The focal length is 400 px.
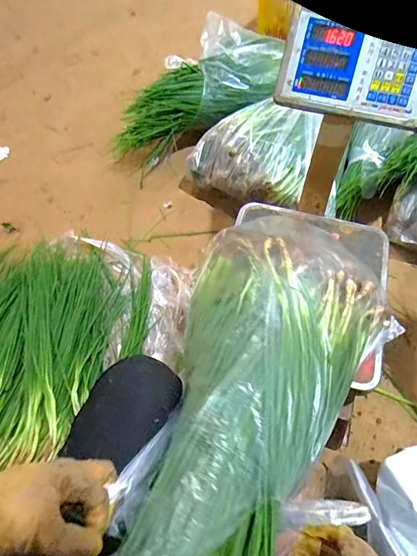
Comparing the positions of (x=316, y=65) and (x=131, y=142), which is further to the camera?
(x=131, y=142)

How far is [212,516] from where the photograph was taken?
338mm

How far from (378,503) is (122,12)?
175.0 cm

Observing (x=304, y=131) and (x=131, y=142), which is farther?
(x=131, y=142)

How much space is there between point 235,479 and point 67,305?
0.631 m

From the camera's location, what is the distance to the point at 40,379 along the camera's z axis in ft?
2.627

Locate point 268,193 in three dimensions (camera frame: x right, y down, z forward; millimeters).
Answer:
(149, -213, 1006)

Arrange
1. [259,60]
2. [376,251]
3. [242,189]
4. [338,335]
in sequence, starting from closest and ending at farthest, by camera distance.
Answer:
[338,335] → [376,251] → [242,189] → [259,60]

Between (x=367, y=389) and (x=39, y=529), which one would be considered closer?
(x=39, y=529)

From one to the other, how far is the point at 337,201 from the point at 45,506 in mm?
935

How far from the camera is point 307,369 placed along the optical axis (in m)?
0.455

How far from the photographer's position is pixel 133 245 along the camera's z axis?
1042mm

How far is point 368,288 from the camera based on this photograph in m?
0.617

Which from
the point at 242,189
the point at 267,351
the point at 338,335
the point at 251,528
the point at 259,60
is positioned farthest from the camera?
the point at 259,60

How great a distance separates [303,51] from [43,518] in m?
0.693

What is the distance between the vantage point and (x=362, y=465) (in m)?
0.767

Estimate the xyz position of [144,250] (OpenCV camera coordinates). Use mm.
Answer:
(-165, -71, 1043)

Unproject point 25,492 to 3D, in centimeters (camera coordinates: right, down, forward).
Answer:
(-13.5, 15.8, 29.6)

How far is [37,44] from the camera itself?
4.694 feet

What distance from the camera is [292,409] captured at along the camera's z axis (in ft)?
1.386

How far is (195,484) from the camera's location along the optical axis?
0.351m

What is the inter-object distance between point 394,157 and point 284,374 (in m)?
0.612

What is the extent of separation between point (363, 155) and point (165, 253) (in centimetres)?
58.4
